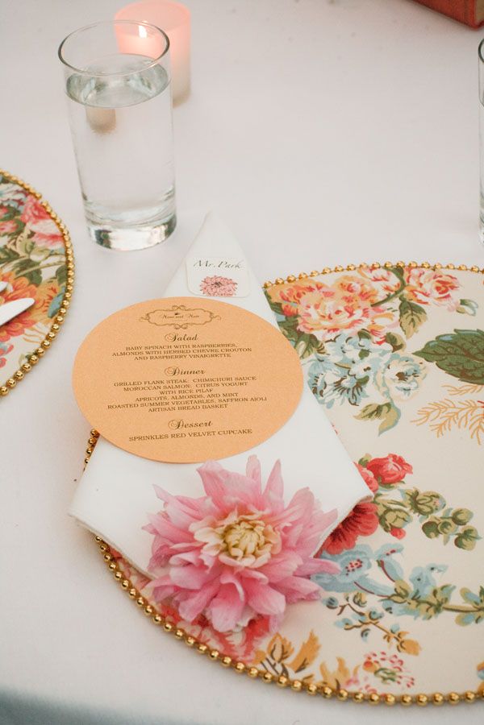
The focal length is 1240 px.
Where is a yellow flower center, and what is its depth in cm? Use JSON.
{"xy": [241, 540], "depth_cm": 62.5}
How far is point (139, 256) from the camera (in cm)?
86.6
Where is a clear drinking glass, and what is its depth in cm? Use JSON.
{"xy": [122, 130], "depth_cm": 82.4}
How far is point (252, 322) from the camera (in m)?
0.774
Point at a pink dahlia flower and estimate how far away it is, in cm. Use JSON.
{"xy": [237, 548], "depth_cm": 62.2}
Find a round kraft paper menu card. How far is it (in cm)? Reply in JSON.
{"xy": [186, 379], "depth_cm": 73.6}
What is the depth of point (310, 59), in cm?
107.8
